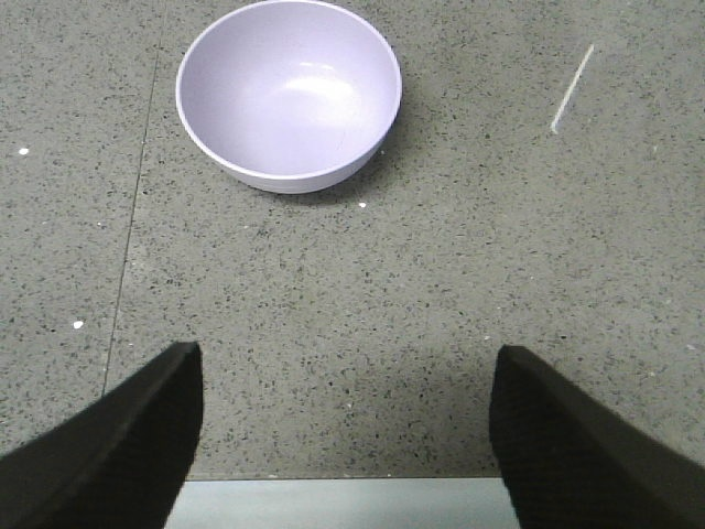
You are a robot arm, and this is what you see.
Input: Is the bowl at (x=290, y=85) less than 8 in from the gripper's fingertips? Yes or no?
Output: No
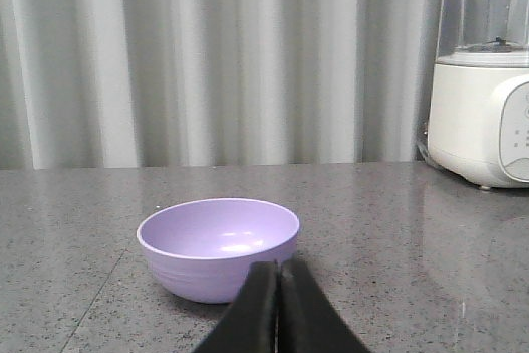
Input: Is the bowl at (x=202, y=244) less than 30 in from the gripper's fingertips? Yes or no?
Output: Yes
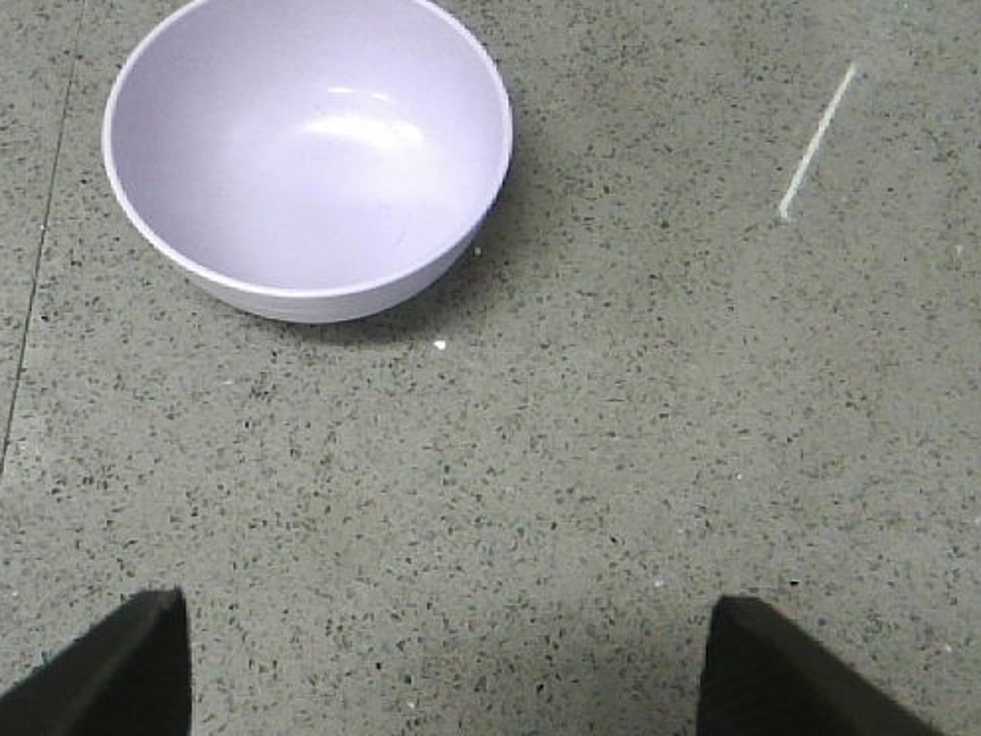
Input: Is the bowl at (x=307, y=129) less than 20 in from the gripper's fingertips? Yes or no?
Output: Yes
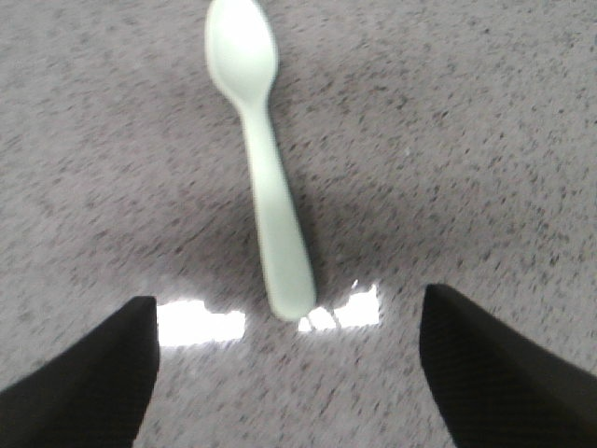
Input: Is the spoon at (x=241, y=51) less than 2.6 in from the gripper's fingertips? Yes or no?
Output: No
